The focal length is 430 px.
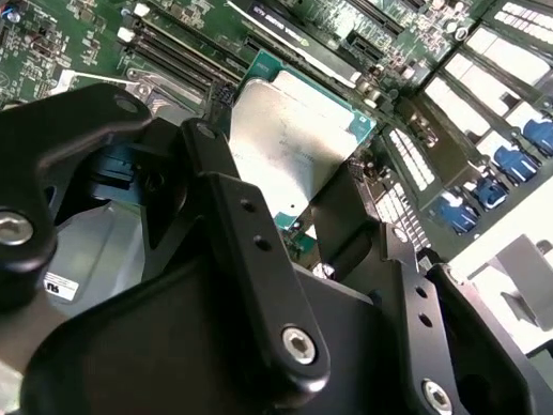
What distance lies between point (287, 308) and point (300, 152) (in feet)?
0.284

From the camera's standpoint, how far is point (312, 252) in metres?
0.400

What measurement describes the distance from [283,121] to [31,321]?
0.332 feet

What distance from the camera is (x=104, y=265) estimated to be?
327 mm

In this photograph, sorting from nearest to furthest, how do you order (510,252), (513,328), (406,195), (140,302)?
(140,302) → (406,195) → (510,252) → (513,328)

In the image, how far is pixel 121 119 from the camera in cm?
9.9

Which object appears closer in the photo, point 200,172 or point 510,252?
point 200,172

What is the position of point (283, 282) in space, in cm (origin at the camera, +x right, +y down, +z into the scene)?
(0.1, 1.4, 7.7)

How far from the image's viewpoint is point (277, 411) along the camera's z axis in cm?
6.4

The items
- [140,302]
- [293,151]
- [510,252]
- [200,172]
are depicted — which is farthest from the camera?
[510,252]

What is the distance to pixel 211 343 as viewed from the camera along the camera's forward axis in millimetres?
69

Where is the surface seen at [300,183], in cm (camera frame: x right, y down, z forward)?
(0.9, -0.9, 15.8)

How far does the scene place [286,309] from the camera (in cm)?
7.2

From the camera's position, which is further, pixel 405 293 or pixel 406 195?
pixel 406 195

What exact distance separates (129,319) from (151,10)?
0.271 m

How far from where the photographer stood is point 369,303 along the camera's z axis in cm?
10.2

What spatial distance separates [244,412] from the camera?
0.062 metres

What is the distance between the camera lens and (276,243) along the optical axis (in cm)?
8.6

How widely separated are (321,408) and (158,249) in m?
0.056

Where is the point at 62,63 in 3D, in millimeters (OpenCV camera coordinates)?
(-160, -108, 309)

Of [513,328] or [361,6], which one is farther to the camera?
[513,328]

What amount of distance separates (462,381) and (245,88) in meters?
0.104

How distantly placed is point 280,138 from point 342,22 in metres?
0.194
